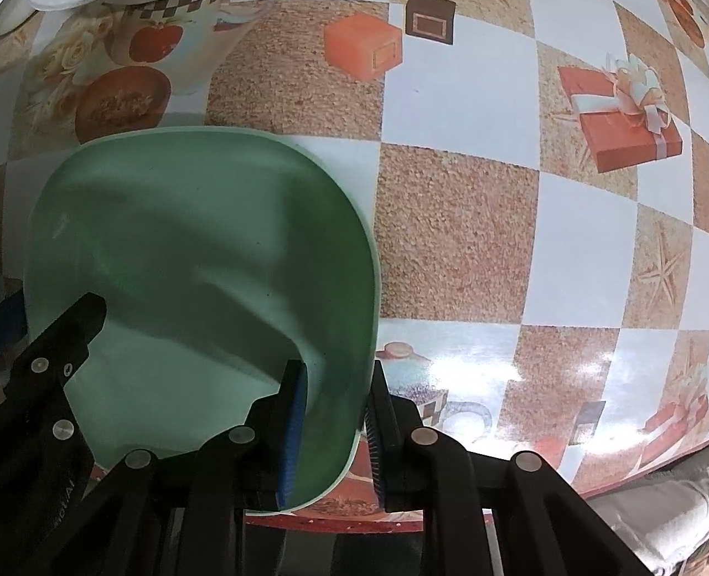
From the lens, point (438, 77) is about 4.5 in away.
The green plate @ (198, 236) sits 4.7 in from the camera.
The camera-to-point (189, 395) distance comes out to 4.9 in.
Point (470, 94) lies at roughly 4.6 in from the camera.
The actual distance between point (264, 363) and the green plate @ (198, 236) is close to 2.2 in.
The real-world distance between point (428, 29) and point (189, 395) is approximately 7.2 in.
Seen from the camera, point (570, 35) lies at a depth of 4.2 in.
